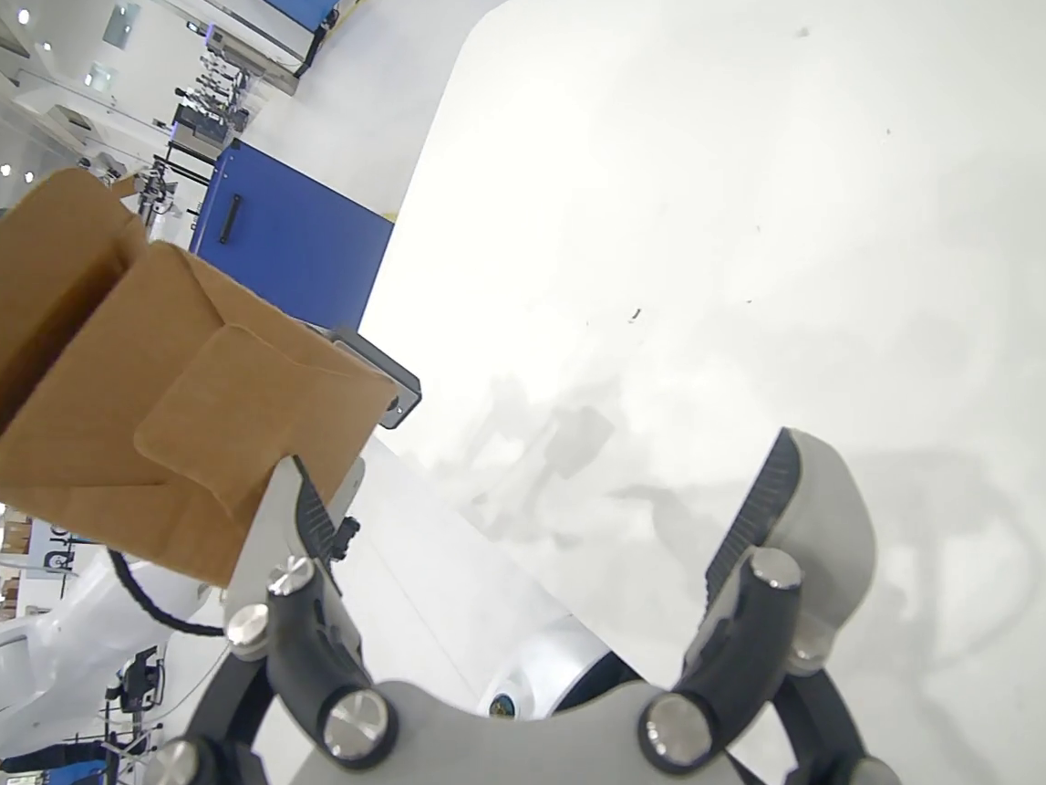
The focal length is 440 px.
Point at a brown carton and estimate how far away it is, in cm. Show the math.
Pixel: (148, 442)
Opposite edges: (103, 540), (256, 297)
Apparent span = sqrt((256 - 103)^2 + (540 - 297)^2) = 287 px
Actual span ≈ 8.1 cm
Depth = focal length * actual span / apparent span = 440 * 8.1 / 287 = 12.4 cm
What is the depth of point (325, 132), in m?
3.78
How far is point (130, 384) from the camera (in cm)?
11.3
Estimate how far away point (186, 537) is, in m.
0.13
